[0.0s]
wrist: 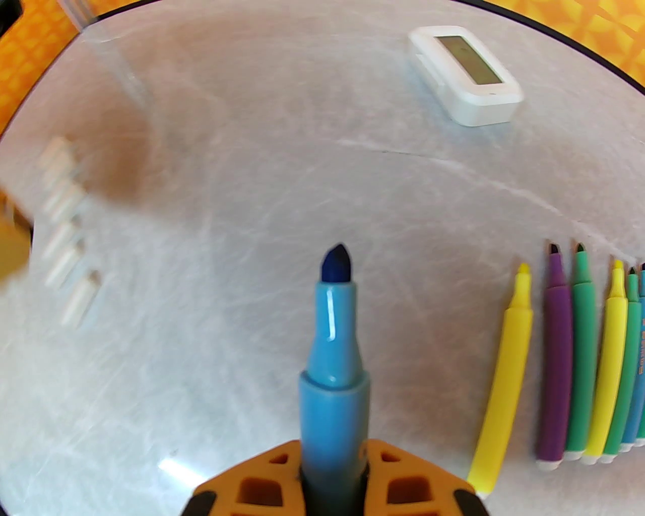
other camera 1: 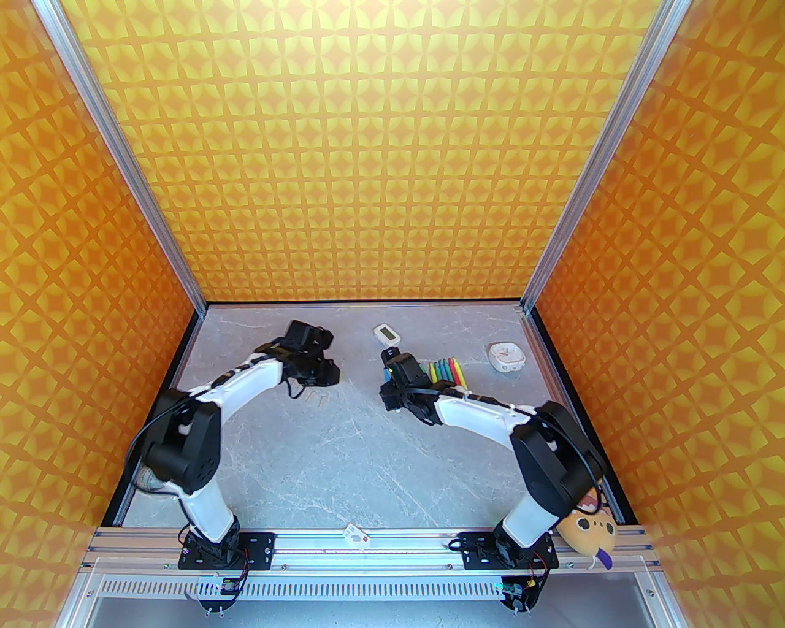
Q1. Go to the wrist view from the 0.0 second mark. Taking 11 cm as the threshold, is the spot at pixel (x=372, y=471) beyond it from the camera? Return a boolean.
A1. false

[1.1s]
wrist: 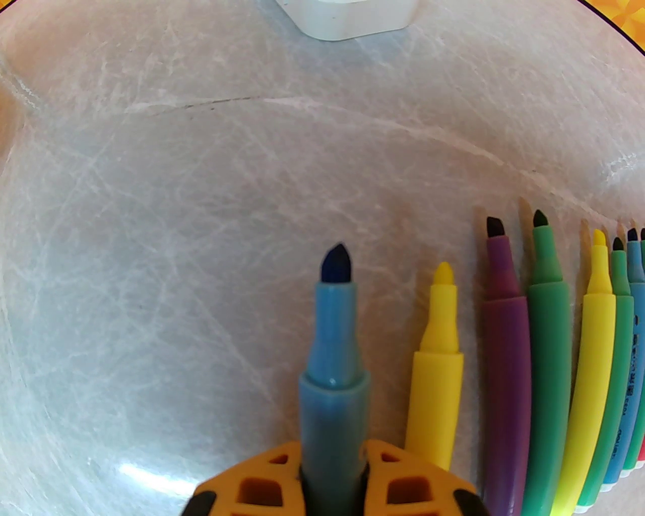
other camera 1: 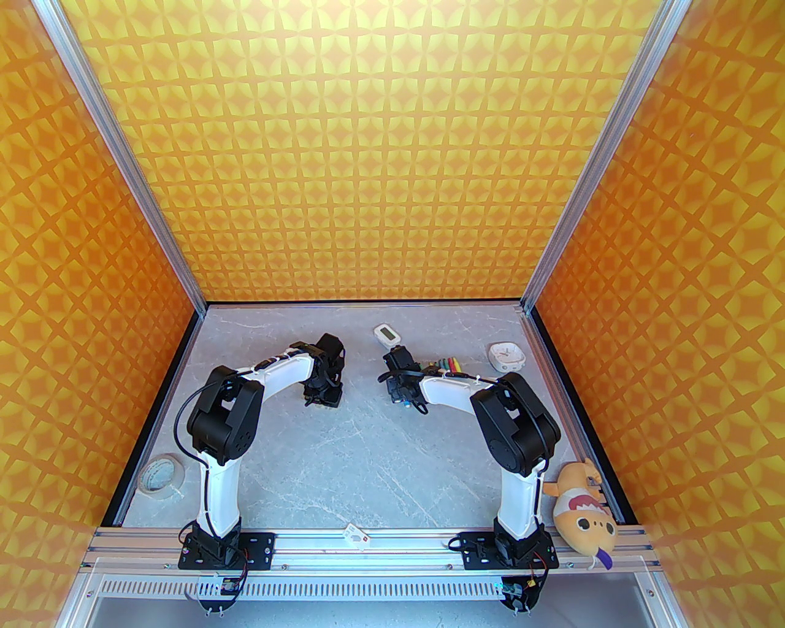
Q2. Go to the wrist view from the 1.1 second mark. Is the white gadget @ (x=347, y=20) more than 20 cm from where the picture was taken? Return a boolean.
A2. false

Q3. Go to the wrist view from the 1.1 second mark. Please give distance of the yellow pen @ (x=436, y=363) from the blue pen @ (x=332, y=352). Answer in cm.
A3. The blue pen @ (x=332, y=352) lies at a distance from the yellow pen @ (x=436, y=363) of about 4.1 cm.

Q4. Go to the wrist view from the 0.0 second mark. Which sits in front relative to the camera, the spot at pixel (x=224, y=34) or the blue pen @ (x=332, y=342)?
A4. Comparing how far the spot at pixel (x=224, y=34) and the blue pen @ (x=332, y=342) are from the camera, the nearer is the blue pen @ (x=332, y=342).

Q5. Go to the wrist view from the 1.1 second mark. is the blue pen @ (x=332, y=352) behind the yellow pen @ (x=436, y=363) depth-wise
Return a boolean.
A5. false

